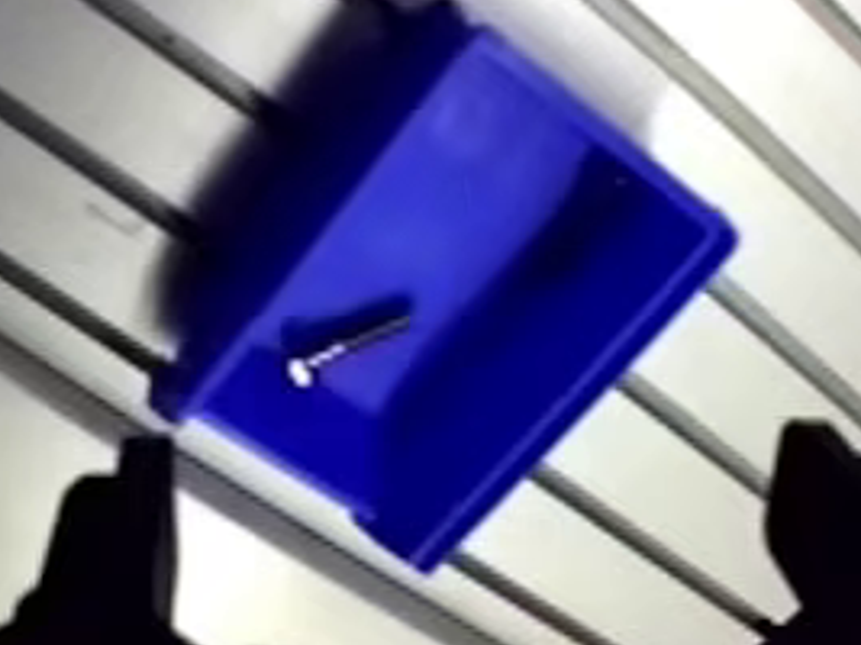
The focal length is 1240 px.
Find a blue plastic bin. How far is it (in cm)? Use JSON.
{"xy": [304, 469], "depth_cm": 42.0}
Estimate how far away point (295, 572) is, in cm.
47.2
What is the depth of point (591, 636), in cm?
51.0
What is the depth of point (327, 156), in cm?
38.7
